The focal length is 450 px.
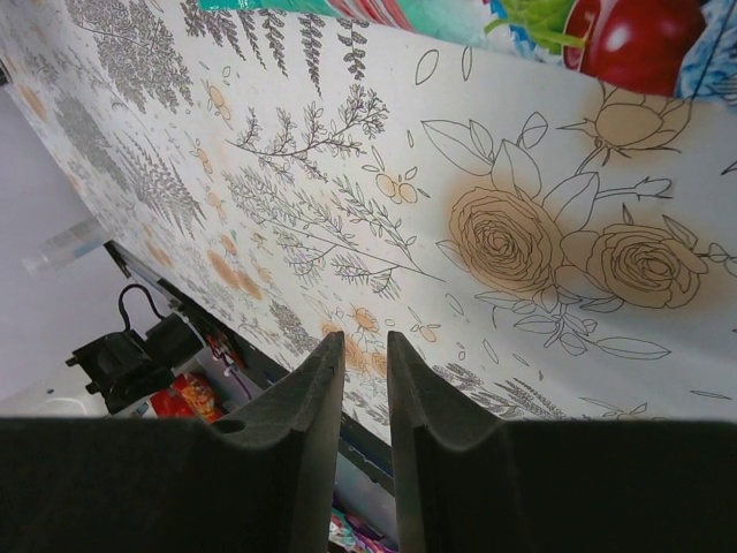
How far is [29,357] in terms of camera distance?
75.2 centimetres

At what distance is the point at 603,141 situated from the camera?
0.336 feet

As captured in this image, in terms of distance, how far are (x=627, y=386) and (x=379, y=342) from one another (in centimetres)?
13.4

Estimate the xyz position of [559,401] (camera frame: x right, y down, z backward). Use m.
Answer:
(0.073, 0.046, -0.172)

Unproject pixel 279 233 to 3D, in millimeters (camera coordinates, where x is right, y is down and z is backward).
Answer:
(-51, -27, -257)

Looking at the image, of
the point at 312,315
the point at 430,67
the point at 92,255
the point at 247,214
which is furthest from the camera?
the point at 92,255

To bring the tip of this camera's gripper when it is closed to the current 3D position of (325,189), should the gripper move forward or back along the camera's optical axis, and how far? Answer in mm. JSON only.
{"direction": "forward", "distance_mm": 47}

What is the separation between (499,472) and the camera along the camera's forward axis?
31 mm

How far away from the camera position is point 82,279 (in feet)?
2.53

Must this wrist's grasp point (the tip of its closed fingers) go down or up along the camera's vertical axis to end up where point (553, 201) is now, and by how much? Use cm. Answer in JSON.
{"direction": "up", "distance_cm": 4.1}

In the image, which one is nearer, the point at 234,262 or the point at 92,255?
the point at 234,262

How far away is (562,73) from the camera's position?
0.10 meters

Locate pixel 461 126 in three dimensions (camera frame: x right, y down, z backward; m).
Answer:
(0.026, -0.044, -0.127)

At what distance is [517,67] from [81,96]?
39.0 cm

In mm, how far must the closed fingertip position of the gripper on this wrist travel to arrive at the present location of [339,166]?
72

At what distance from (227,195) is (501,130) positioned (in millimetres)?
200

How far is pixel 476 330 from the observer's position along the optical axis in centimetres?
18.2

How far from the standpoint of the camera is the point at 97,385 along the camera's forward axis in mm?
507

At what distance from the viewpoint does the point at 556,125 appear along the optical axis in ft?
0.35

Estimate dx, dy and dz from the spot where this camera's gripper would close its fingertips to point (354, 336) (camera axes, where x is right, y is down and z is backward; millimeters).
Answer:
(-8, 14, -124)

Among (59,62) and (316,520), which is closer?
(316,520)

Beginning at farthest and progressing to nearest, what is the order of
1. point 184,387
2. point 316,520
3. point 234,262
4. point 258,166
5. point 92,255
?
point 184,387
point 92,255
point 234,262
point 258,166
point 316,520

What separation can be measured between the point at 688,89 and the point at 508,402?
152 millimetres

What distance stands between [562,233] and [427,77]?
0.06 metres

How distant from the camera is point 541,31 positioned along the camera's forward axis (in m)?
0.08
